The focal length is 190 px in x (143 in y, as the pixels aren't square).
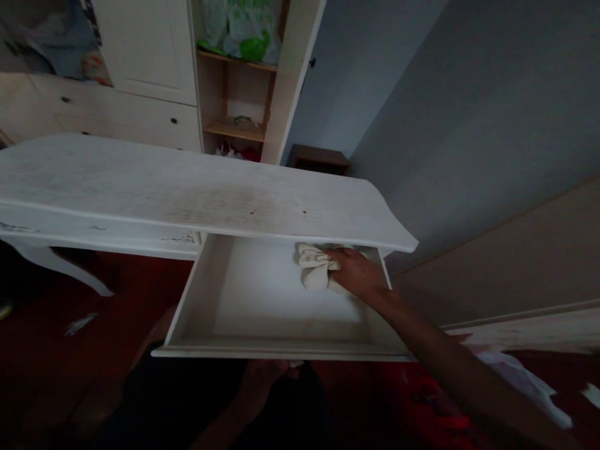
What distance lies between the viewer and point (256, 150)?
1.737 m

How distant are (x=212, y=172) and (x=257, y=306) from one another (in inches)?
18.27

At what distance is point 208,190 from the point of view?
44.0 cm

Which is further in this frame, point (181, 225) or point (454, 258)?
point (454, 258)

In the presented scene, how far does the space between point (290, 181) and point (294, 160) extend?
1253 mm

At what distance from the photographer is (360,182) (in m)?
0.671

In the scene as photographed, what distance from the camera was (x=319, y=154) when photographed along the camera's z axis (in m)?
1.715

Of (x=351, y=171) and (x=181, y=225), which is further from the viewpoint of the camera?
(x=351, y=171)

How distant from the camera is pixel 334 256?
0.413 m

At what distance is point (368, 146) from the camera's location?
1.574 metres

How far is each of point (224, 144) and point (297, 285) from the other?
5.385 ft

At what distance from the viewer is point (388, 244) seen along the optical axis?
0.458 metres

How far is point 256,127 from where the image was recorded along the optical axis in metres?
1.373

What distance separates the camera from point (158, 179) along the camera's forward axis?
430 millimetres

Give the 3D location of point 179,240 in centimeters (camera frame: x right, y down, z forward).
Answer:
(-27.3, 4.7, 41.1)

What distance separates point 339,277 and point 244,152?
5.519ft

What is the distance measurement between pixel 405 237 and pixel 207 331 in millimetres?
492

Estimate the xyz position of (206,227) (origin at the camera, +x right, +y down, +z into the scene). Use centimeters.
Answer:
(-18.1, 0.7, 35.9)

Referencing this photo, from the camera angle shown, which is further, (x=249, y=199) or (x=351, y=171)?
(x=351, y=171)

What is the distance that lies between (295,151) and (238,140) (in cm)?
52.4

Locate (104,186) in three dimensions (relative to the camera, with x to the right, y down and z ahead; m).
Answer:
(-0.405, -0.108, 0.360)

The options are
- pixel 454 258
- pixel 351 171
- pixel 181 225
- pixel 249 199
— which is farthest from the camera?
pixel 351 171

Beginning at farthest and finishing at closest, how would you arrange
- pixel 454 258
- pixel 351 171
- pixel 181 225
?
pixel 351 171 → pixel 454 258 → pixel 181 225
